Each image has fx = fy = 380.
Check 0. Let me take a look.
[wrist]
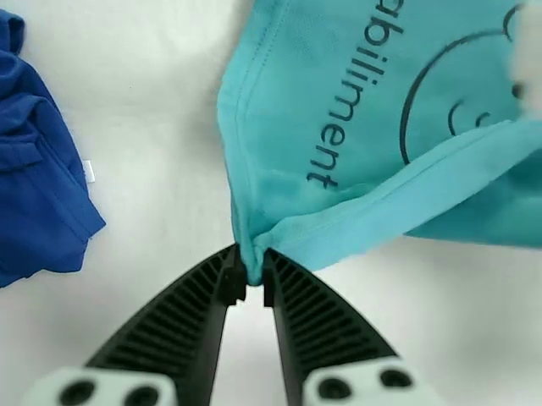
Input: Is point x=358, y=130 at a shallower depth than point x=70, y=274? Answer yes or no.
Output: Yes
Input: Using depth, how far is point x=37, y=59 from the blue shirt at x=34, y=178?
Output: Approximately 6.9 cm.
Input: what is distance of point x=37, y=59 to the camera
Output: It's 22.1 cm away.
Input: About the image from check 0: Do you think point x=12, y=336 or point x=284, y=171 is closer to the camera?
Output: point x=284, y=171
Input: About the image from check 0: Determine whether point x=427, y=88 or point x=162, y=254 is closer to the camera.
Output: Looks like point x=427, y=88.
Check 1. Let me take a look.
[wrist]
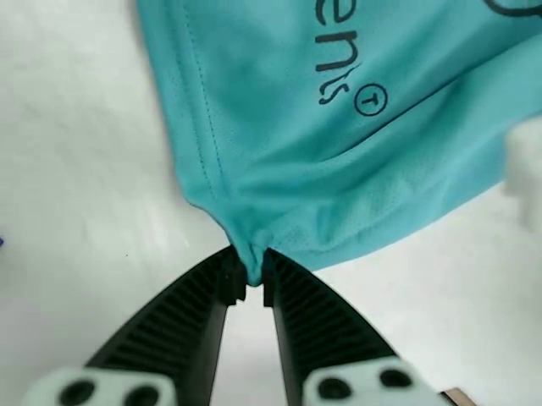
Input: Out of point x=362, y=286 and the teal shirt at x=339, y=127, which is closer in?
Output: The teal shirt at x=339, y=127, I think.
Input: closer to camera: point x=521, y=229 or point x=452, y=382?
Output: It looks like point x=521, y=229 is nearer.
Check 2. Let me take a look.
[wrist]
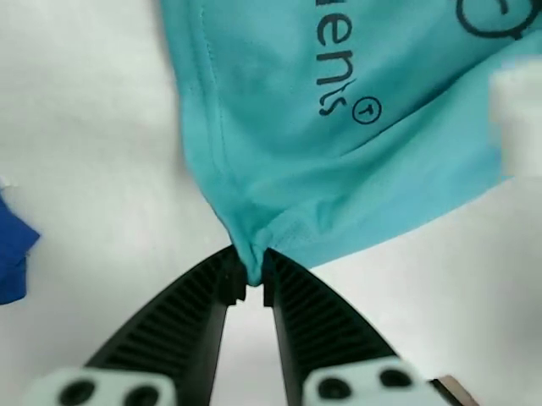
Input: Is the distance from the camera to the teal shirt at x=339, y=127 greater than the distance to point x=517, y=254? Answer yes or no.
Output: No
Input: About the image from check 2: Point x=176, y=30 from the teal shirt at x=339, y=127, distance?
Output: ~7.4 cm
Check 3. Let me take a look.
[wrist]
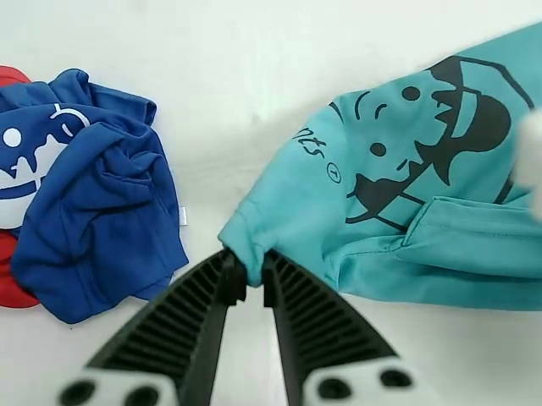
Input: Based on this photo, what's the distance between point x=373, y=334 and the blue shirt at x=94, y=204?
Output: Looks like 23.2 cm.
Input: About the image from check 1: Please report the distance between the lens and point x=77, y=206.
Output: The depth is 16.6 cm.
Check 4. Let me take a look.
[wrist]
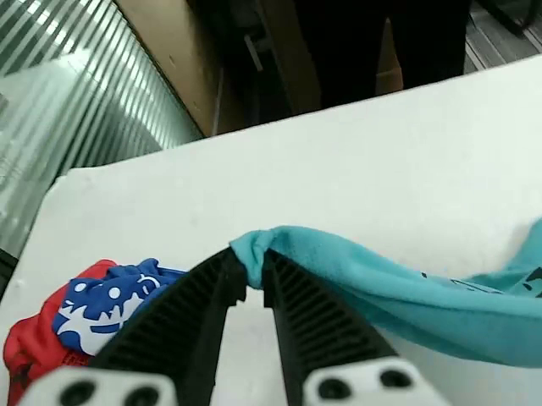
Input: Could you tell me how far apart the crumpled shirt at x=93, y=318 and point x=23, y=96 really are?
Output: About 69.2 cm apart.
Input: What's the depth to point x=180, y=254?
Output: 50.2 cm, roughly.
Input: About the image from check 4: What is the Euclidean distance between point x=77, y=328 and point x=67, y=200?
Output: My estimate is 33.3 cm.
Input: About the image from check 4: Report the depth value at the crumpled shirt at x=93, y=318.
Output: I'd say 39.0 cm.
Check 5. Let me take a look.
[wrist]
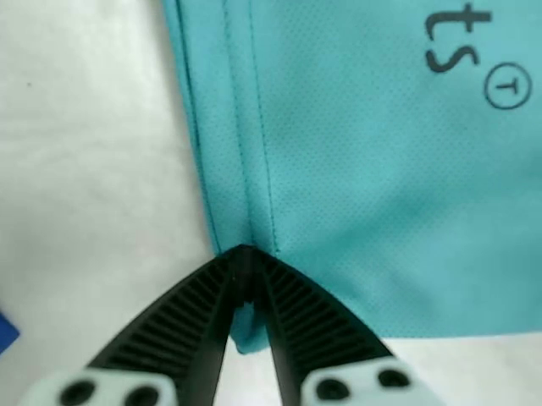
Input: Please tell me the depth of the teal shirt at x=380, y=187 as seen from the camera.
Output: I'd estimate 11.7 cm.
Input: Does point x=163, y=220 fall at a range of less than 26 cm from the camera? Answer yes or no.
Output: Yes
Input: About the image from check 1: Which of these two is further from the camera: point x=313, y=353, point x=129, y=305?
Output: Point x=129, y=305, I'd say.
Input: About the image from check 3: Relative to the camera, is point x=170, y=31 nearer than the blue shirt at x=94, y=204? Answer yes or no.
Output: No
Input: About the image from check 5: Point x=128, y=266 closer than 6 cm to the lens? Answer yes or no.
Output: No
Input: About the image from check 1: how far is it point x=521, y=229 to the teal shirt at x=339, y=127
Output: About 9.9 cm.
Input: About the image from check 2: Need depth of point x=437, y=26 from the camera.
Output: Estimated at 14.6 cm.
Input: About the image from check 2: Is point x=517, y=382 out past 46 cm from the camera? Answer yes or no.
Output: No
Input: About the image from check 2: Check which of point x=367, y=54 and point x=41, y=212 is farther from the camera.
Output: My answer is point x=41, y=212.
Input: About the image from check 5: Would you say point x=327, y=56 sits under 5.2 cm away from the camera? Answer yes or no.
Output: No
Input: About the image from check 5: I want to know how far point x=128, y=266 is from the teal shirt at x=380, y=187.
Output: Somewhere around 8.5 cm.
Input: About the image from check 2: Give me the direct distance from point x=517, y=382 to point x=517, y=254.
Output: It's about 9.3 cm.
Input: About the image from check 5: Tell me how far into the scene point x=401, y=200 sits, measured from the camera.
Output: It's roughly 11.9 cm from the lens.
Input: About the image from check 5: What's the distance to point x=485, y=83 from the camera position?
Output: 11.2 cm, roughly.
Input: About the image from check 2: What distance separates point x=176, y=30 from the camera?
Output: Close to 14.8 cm.
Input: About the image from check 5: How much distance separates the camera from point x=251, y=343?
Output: It's about 13.1 cm away.
